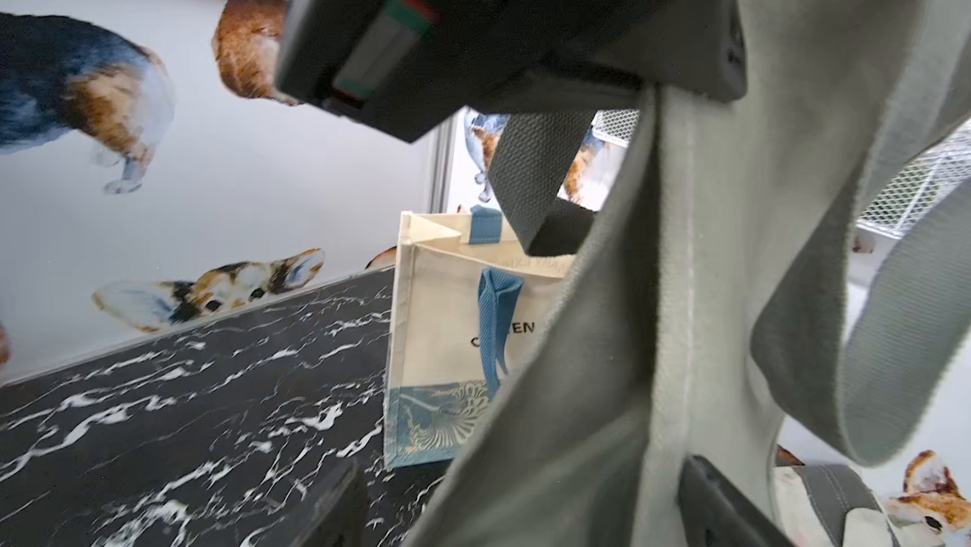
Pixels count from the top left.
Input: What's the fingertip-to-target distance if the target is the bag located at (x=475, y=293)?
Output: Approximately 264 millimeters
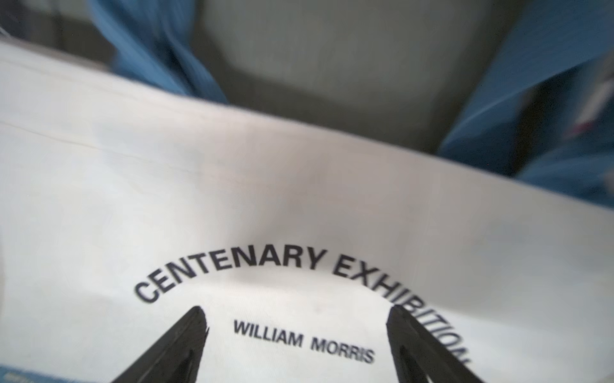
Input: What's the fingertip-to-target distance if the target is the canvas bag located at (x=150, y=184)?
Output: Approximately 85 millimeters
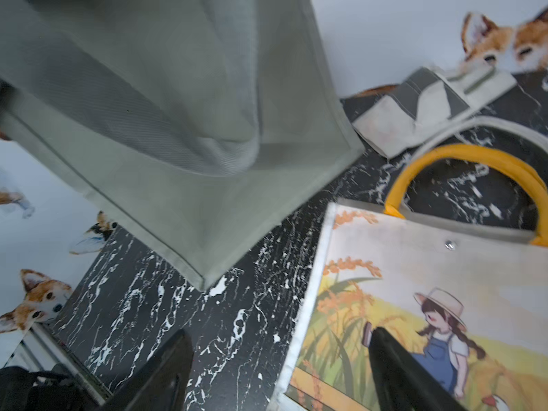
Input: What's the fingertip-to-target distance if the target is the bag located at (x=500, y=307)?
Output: Approximately 257 millimeters
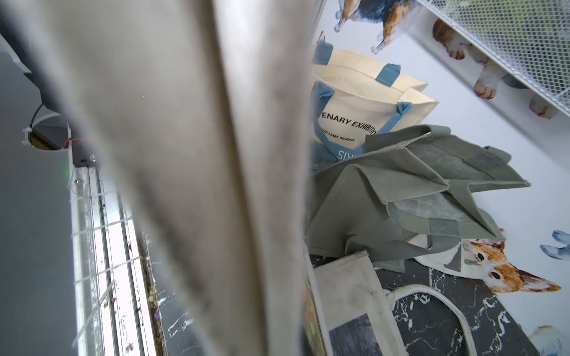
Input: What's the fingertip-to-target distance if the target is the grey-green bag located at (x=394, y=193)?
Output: Approximately 245 millimeters
